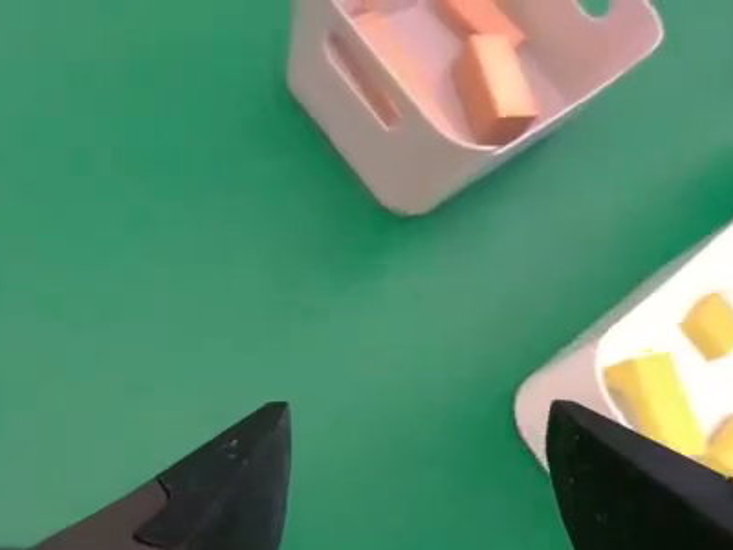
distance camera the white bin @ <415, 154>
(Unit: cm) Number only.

29.3

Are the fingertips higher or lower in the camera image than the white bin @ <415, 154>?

lower

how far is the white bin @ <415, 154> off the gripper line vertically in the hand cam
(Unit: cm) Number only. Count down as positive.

-3.9

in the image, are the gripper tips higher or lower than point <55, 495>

higher

